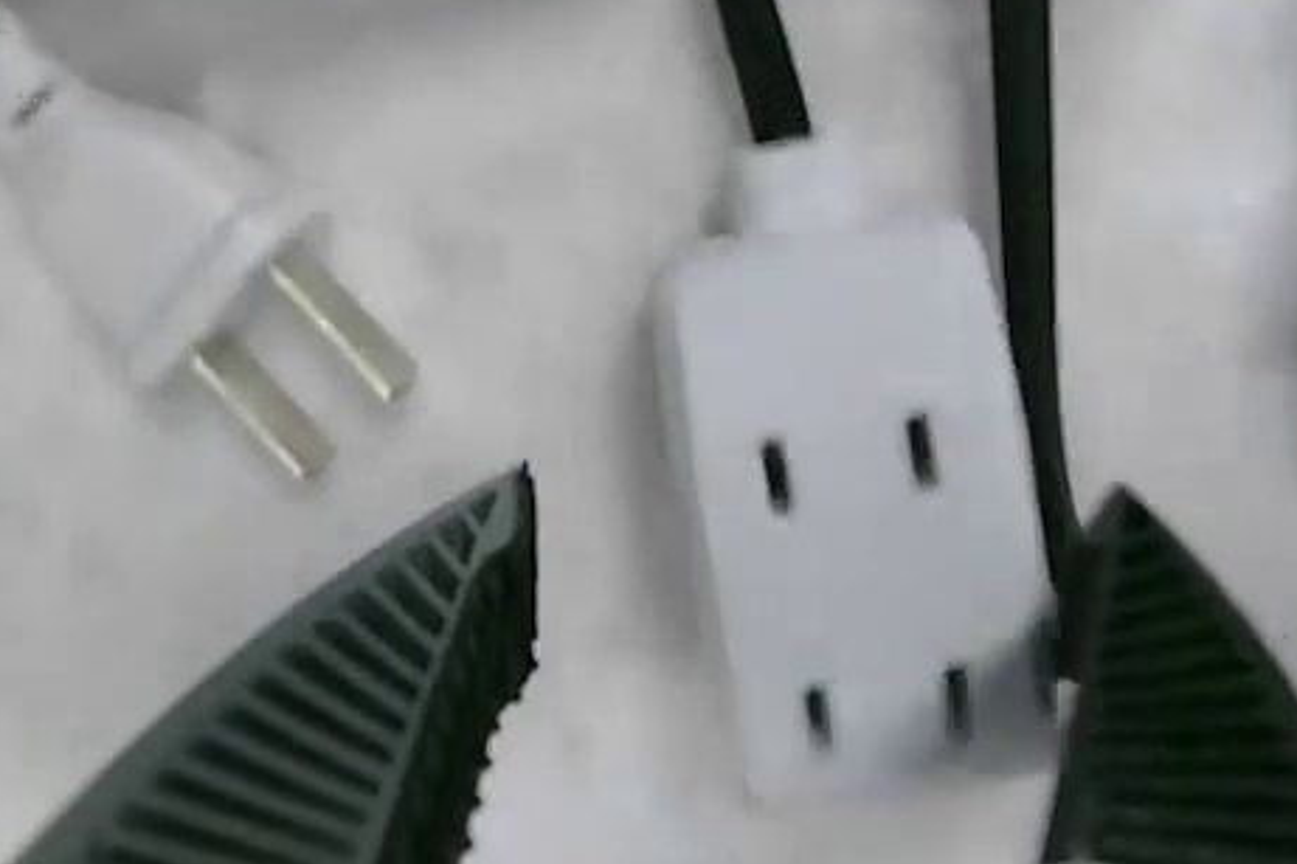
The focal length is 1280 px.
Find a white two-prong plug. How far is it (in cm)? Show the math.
Pixel: (153, 220)
Endpoints: (55, 271), (227, 144)
Apparent size = sqrt((227 - 55)^2 + (271 - 144)^2) = 214 px
Real size ≈ 1.8 cm
Distance = focal length * real size / apparent size = 1280 * 1.8 / 214 = 10.8 cm
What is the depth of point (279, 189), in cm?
11.0
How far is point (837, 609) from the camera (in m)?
0.117
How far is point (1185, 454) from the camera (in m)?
0.120
